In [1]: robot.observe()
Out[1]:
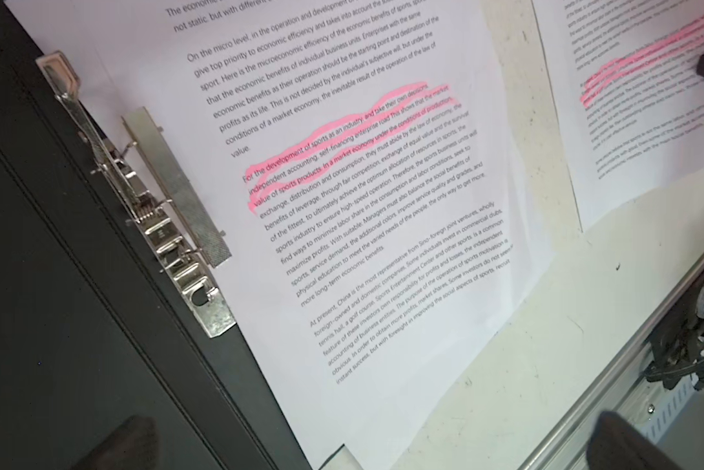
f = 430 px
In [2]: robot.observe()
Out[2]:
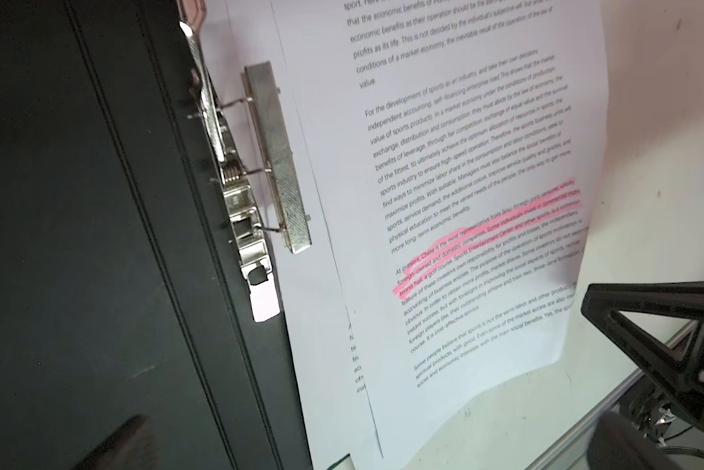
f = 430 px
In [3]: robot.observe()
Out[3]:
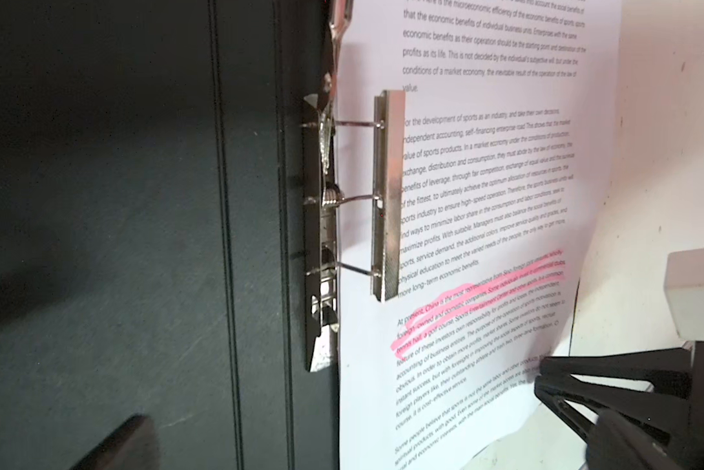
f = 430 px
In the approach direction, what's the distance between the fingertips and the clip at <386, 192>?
Around 2.8 inches forward.

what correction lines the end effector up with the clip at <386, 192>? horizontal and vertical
Shift 0.4 inches to the right and 0.9 inches up.

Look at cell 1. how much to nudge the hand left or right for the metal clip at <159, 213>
For the metal clip at <159, 213>: 3.6 inches to the left.

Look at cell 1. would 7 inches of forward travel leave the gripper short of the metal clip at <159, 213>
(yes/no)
no

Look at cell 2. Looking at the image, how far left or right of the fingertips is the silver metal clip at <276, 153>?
1.2 inches to the left, approximately.

